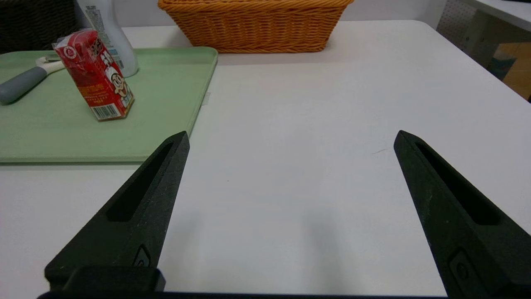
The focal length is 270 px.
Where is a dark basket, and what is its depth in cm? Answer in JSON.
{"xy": [37, 21], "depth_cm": 44.0}
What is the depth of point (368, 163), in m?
0.257
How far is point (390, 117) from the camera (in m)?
0.310
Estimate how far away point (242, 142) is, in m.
0.286
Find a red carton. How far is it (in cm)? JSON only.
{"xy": [91, 65], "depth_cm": 27.5}
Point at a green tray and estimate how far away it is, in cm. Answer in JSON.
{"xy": [52, 132], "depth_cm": 30.7}
